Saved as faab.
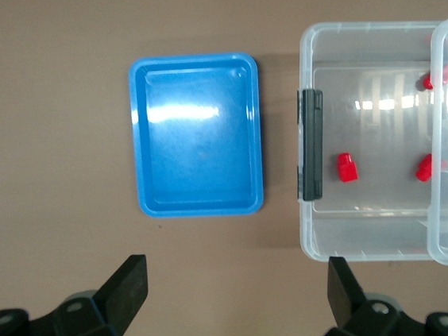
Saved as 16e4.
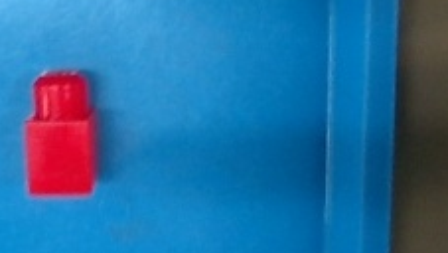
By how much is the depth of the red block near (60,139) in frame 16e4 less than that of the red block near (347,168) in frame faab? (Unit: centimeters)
26.8 centimetres
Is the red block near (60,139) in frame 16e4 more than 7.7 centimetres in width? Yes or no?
no
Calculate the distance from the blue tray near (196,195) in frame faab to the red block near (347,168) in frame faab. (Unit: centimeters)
32.5 centimetres
